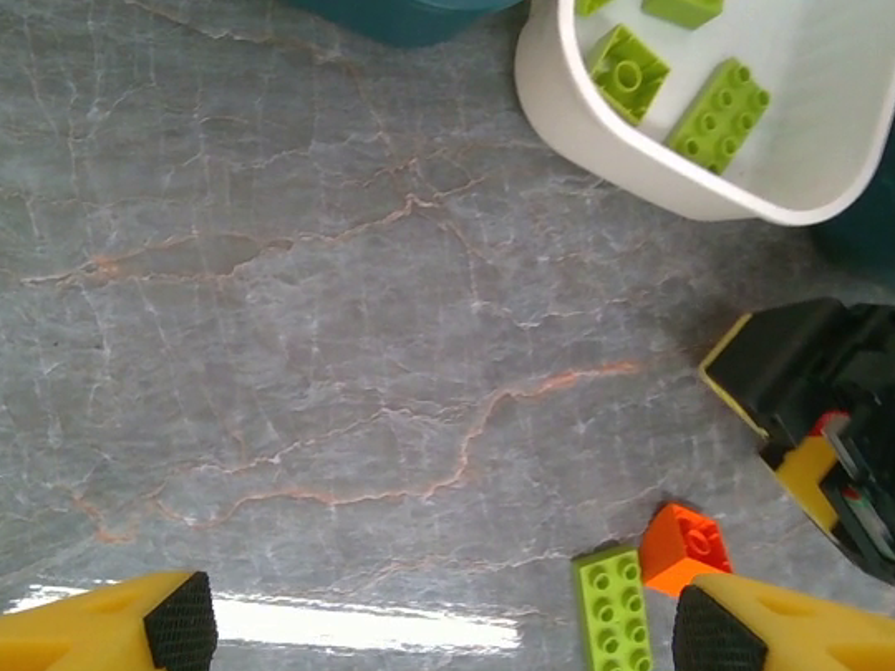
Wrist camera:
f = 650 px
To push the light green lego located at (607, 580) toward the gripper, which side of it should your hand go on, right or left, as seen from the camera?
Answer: Right.
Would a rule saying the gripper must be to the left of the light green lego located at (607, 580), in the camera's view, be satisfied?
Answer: Yes.
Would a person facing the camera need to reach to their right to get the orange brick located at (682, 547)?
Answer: No.
